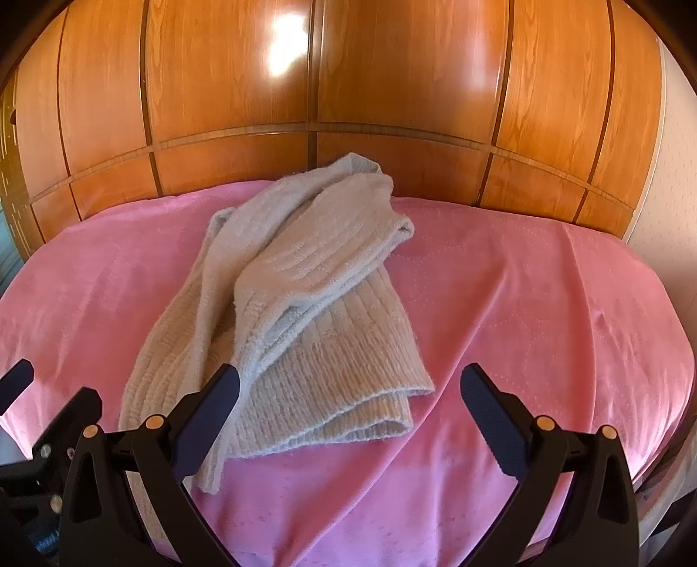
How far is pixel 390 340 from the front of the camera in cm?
21.0

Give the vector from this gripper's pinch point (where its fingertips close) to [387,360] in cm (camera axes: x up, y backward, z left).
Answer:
(-1.5, -6.5, -2.8)

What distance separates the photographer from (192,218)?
16.81 inches

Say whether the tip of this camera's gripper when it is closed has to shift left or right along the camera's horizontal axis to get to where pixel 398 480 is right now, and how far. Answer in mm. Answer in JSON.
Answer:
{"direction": "right", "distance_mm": 36}

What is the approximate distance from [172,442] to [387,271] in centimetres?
29.0

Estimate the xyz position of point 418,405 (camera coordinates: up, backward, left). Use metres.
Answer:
(-0.090, -0.194, -0.056)

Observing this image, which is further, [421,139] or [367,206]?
[421,139]

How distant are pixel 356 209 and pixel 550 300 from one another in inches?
12.08

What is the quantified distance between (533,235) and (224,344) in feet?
1.706

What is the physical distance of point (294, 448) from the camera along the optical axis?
16.8 cm

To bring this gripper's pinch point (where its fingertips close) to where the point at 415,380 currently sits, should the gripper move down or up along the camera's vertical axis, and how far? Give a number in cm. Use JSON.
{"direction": "down", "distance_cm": 2.9}

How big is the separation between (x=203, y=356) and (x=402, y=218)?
0.270 meters

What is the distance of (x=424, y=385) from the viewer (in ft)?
0.618

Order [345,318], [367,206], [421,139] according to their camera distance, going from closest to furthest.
1. [345,318]
2. [367,206]
3. [421,139]

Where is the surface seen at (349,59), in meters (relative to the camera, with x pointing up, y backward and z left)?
(0.393, -0.335, -0.004)

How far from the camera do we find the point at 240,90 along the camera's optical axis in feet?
1.213

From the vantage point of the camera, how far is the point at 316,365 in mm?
194

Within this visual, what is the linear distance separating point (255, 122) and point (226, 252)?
326 millimetres

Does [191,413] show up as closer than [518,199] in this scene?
Yes

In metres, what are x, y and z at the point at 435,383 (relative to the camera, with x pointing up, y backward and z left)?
(-0.078, -0.210, -0.074)

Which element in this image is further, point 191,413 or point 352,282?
point 352,282

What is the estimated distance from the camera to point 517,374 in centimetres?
23.2

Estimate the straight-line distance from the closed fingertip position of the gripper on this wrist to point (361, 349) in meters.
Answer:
0.076

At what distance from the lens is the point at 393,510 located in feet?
0.469

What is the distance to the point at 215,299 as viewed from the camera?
208 millimetres

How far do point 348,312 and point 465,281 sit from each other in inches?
6.58

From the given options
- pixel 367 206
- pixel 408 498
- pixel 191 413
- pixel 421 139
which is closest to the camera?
pixel 191 413
